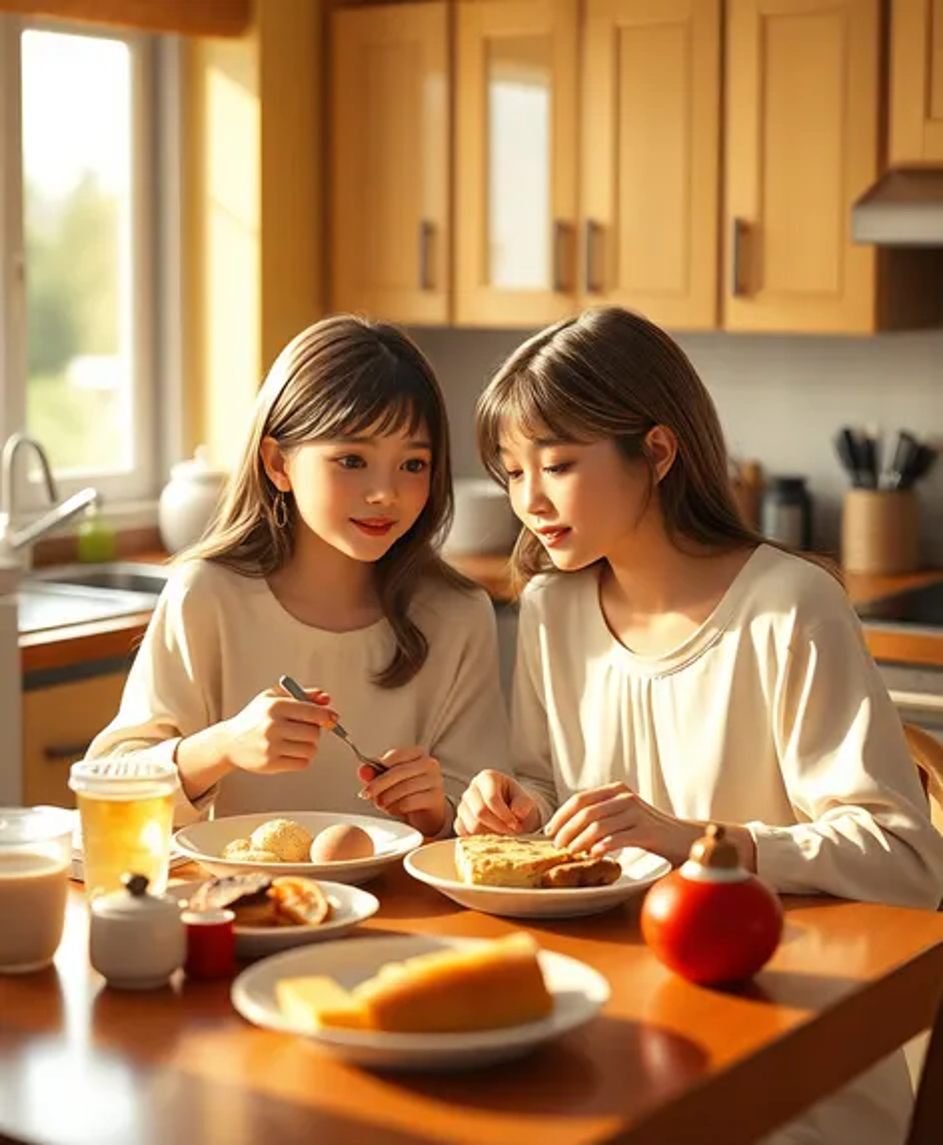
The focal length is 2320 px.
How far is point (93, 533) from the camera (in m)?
4.40
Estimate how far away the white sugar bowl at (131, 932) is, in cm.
175.4
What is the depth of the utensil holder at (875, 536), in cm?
412.0
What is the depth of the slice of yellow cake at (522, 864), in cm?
194.7
